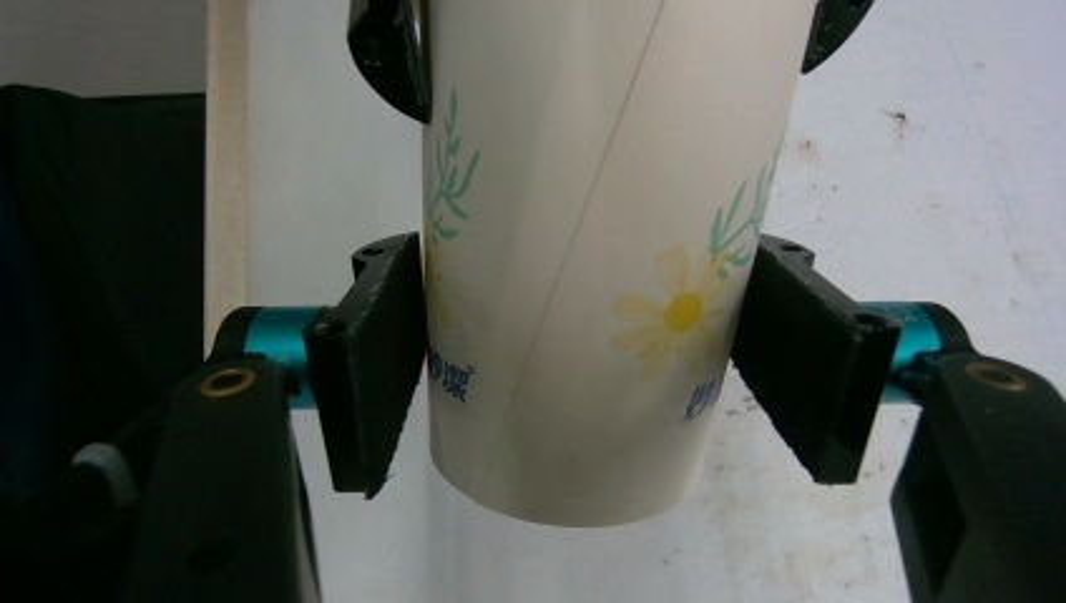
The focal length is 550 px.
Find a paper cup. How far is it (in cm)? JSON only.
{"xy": [612, 101], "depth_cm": 6.1}
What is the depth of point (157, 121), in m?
0.30
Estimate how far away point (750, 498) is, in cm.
18.1
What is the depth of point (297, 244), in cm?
17.7
